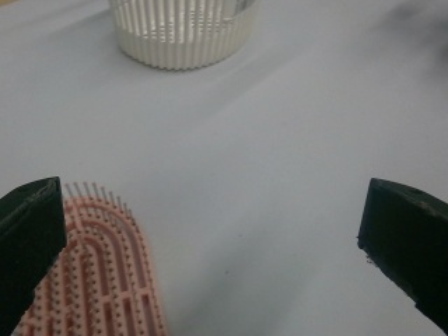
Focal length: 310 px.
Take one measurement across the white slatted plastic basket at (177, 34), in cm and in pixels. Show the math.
Physical size ≈ 12.8 cm
Opposite edges: (116, 35), (249, 35)
Size in pixels = 249 - 116 = 133 px
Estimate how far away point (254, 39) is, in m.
0.325
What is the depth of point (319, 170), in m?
0.227
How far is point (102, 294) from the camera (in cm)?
16.3
